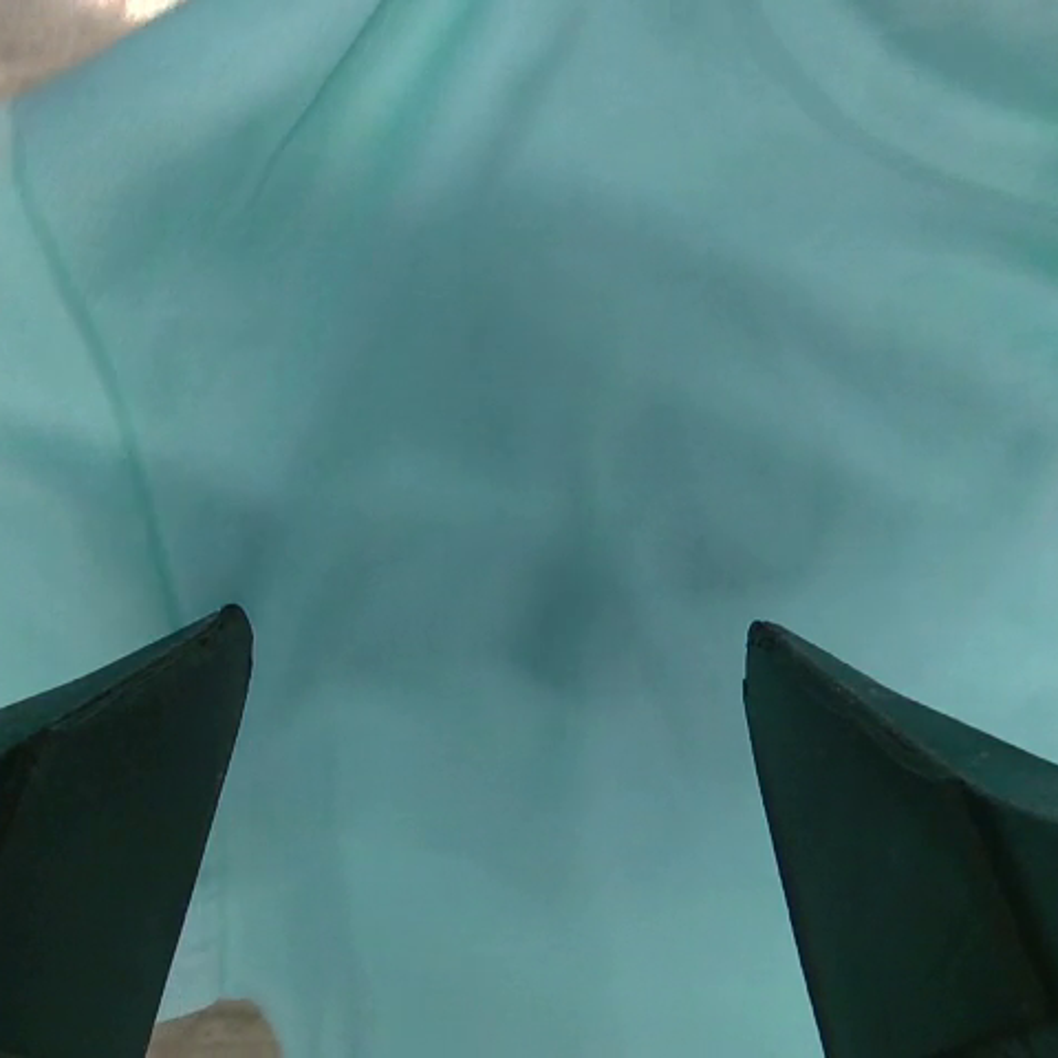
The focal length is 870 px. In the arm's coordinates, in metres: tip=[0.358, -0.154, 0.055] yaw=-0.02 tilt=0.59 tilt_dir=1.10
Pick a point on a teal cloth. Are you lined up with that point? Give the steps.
Teal cloth: at (519, 347)
Where the gripper would land: (448, 552)
Error right in the image ≈ 0.015 m
Error up in the image ≈ 0.044 m
Image right, in the arm's axes = (cos(yaw), sin(yaw)) = (cos(-0.02), sin(-0.02)) = (1.000, -0.020)
Image up, in the arm's axes = (-sin(yaw), cos(yaw)) = (0.020, 1.000)
Move = error right * image right + error up * image up = 0.015 * (1.000, -0.020) + 0.044 * (0.020, 1.000) = (0.016, 0.044) m
Target = tip + move = (0.358, -0.154) + (0.016, 0.044) = (0.374, -0.110) m
Distance to move = sqrt(0.016^2 + 0.044^2) = 0.047 m
Lined up (within 0.02 m)? 0.047 >= 0.02, so no
